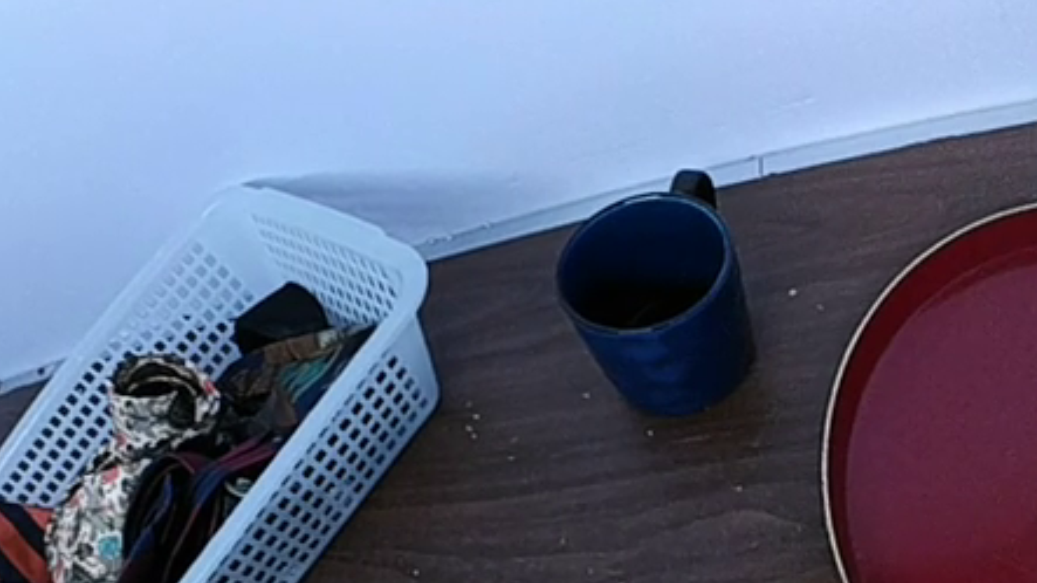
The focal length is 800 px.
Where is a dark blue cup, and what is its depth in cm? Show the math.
Pixel: (647, 272)
Opposite edges: (618, 205), (713, 401)
Size in the image = √((713 − 618)² + (401 − 205)²) = 218 px
Real size ≈ 11.1 cm
Distance = focal length × real size ÷ size in the image = 800 × 11.1 ÷ 218 = 40.7 cm
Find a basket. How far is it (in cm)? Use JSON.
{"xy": [263, 239], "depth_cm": 55.9}
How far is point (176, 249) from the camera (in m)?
0.55
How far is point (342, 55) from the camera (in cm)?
48.0
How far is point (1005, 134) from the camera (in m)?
0.42
